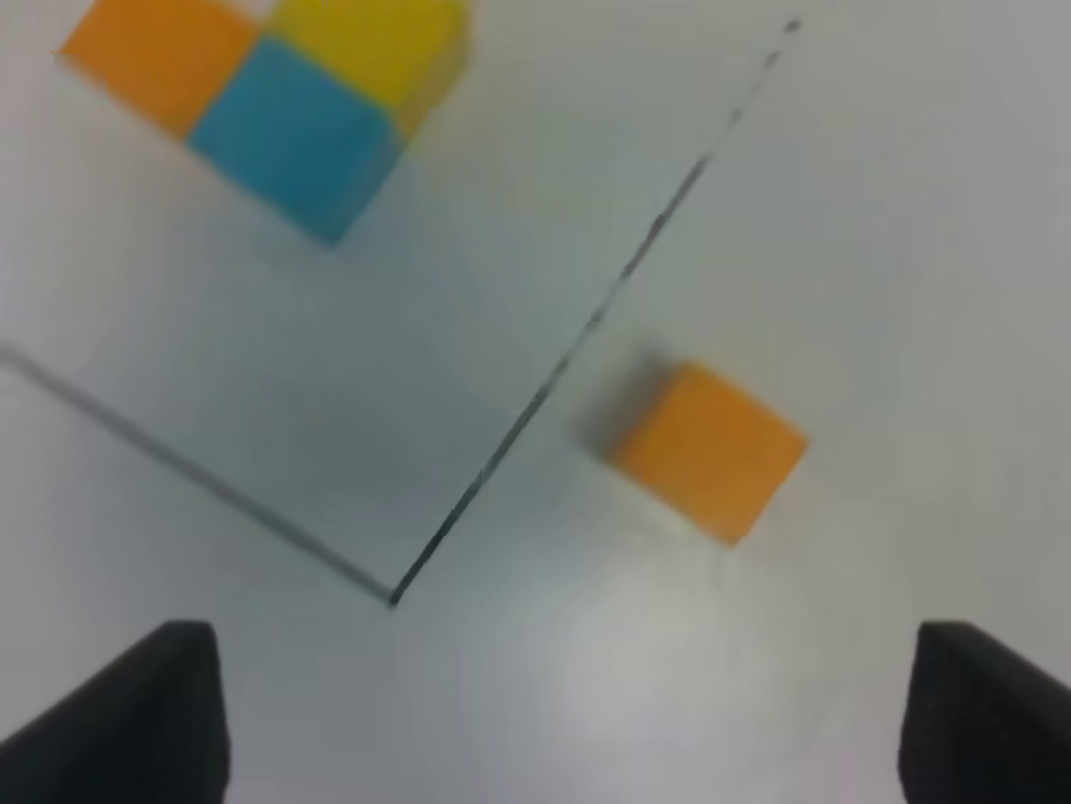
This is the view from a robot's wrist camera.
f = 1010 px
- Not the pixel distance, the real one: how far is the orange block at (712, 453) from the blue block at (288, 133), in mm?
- around 161 mm
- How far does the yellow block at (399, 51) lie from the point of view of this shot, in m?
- around 0.315 m
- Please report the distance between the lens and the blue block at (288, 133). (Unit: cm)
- around 31.4 cm
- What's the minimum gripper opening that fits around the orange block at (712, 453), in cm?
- around 4.3 cm
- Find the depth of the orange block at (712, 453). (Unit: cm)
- around 30.1 cm
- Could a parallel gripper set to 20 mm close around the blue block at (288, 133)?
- no
